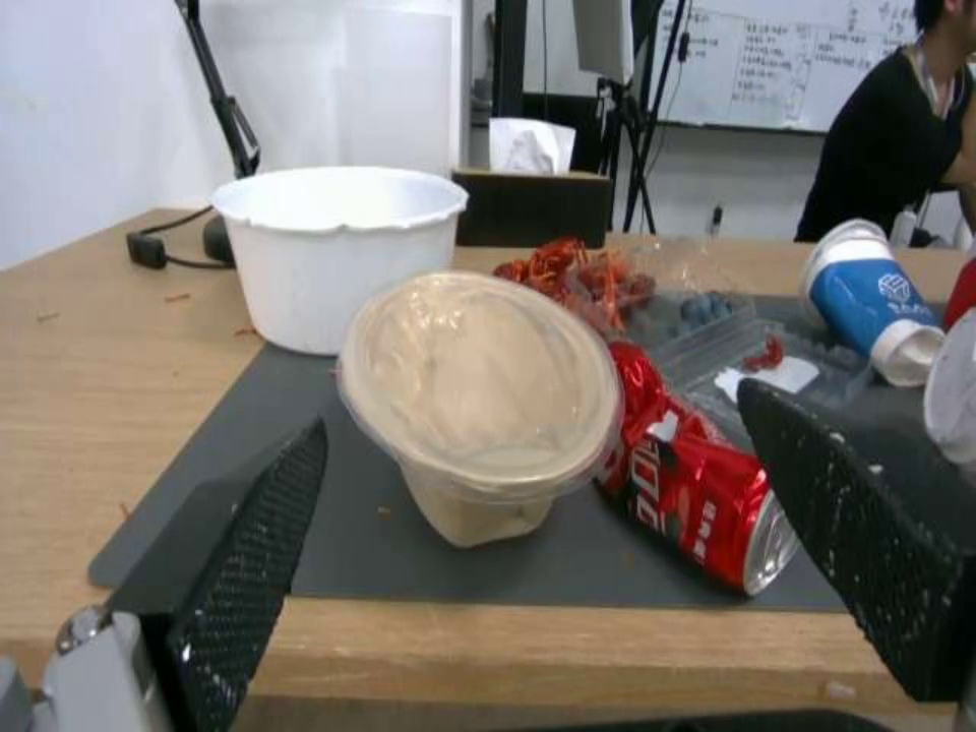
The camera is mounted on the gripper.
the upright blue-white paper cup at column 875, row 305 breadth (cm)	8.2
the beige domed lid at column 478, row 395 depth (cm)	28.9
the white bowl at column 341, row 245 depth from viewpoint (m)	0.372
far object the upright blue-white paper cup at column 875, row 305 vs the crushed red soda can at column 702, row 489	upright blue-white paper cup
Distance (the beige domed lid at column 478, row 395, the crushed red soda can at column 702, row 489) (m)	0.124
